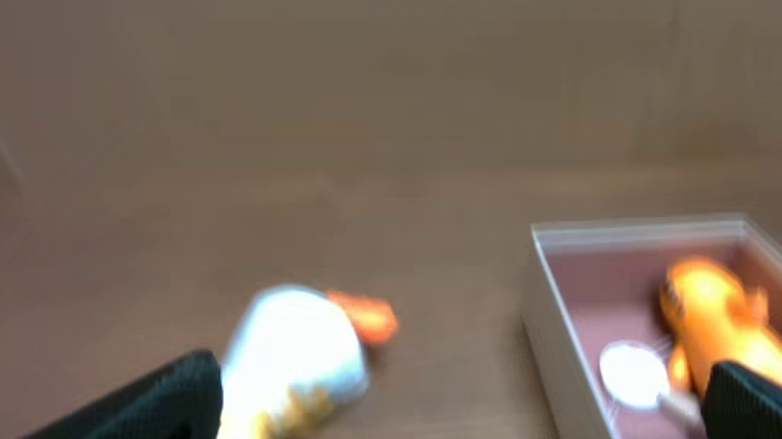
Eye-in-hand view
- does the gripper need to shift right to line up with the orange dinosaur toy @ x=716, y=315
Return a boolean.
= true
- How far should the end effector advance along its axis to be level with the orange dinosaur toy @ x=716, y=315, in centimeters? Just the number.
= 22.5
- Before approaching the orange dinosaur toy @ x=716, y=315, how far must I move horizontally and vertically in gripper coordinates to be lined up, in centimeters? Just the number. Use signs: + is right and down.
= [18.9, 16.9]
